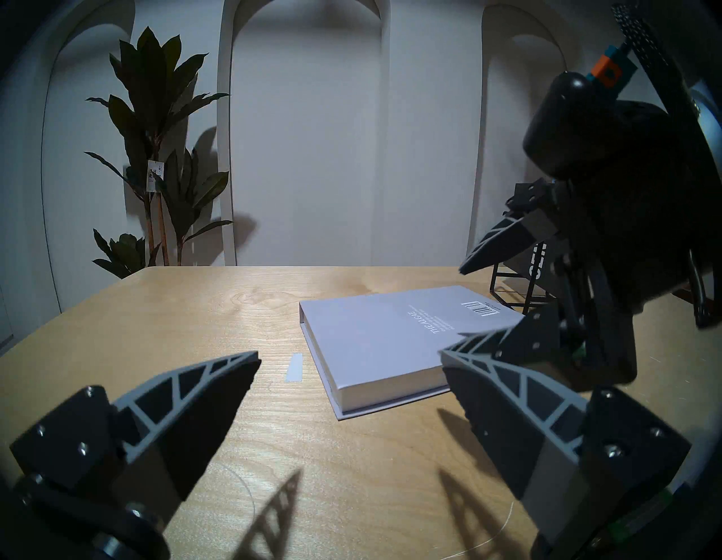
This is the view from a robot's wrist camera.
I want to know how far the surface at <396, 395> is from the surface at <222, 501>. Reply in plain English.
As the crow flies, the surface at <396, 395> to the surface at <222, 501> is 13.7 cm.
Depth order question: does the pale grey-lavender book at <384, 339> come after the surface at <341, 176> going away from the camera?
no
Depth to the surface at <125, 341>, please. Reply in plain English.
The range from the camera to the surface at <125, 341> is 27.6 cm.
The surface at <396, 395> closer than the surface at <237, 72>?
yes
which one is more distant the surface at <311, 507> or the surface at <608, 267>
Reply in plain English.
Between the surface at <311, 507> and the surface at <608, 267>, the object deeper in the scene is the surface at <311, 507>.
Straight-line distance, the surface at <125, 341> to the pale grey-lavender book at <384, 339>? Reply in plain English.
distance from the surface at <125, 341> to the pale grey-lavender book at <384, 339> is roughly 28.9 cm
